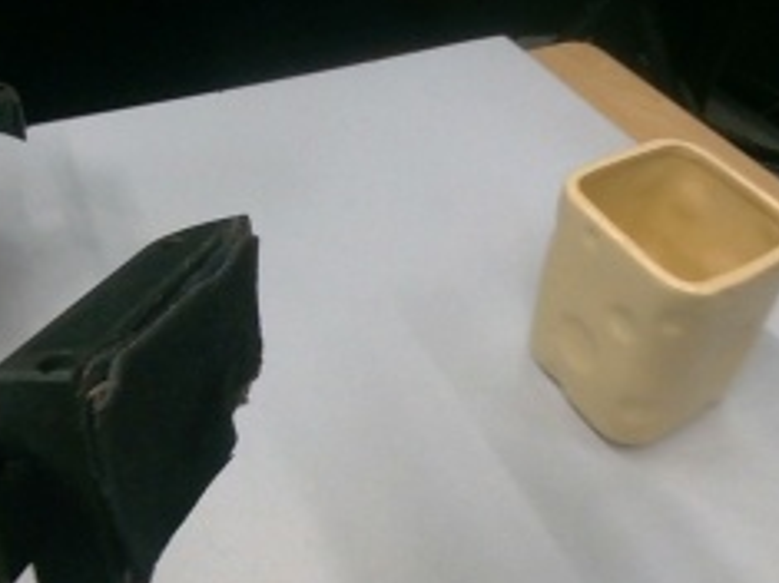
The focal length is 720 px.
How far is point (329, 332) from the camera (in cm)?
36.6
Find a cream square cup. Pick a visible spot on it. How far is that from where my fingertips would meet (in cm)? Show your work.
Where the fingertips would meet: at (545, 270), depth: about 11.2 cm
Cream square cup: at (674, 243), depth: about 35.0 cm
Forward = object depth - fingertip depth = 35.0 - 11.2 = 23.8 cm
Right of the fingertips: about 8.2 cm
Down from the fingertips: about 0.5 cm
Distance = sqrt(forward^2 + right^2 + down^2) = sqrt(23.8^2 + 8.2^2 + 0.5^2) = 25.2 cm
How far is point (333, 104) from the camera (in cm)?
52.3
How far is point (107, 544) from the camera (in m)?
0.064
